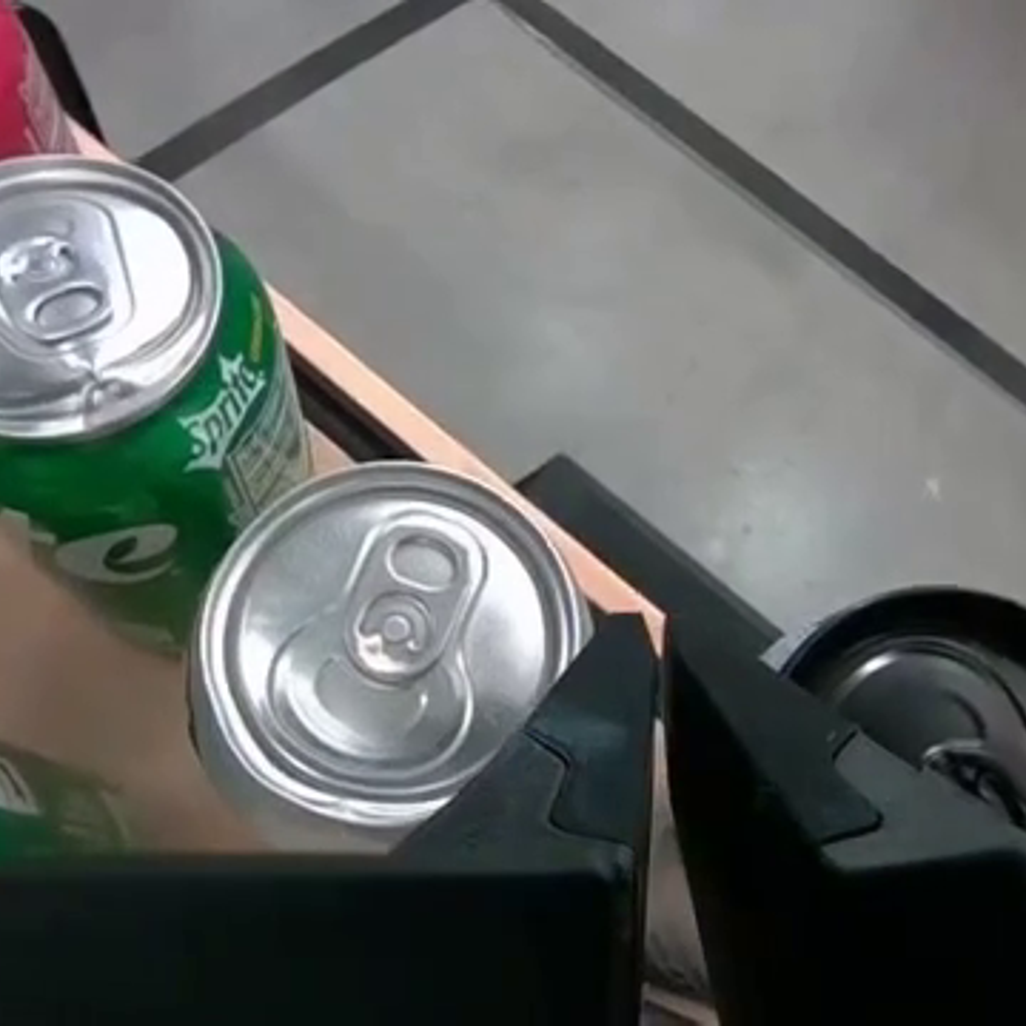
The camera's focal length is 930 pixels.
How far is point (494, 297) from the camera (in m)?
1.476
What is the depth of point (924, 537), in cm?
141.5
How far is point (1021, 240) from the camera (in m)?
1.681
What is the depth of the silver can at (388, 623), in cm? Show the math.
Actual span ≈ 5.8 cm
Edge pixels: (221, 791), (509, 503)
Span in pixels = √((509 − 221)² + (791 − 503)²) = 407 px
Depth = focal length × actual span ÷ span in pixels = 930 × 5.8 ÷ 407 = 13.3 cm
